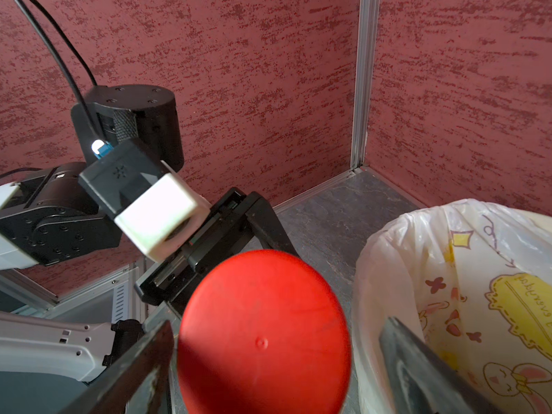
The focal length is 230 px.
Which of pixel (x=532, y=119) or pixel (x=512, y=311) is the shorter distance from the camera? Reply in plain English. -> The closer one is pixel (x=512, y=311).
Which of pixel (x=201, y=393) or the white bag at (x=395, y=251) is the shorter distance from the camera? Reply in plain English. -> The closer one is pixel (x=201, y=393).
Which of pixel (x=509, y=341) or pixel (x=50, y=391) is the shorter distance from the camera? Reply in plain English. -> The closer one is pixel (x=509, y=341).
Which of pixel (x=246, y=97) or pixel (x=45, y=260) is the shorter distance from the camera? Reply in plain English. -> The closer one is pixel (x=45, y=260).
how far away is the white bag at (x=395, y=251) from pixel (x=246, y=97)
(in cm) Reply in plain English. -> It comes to 47.9 cm.
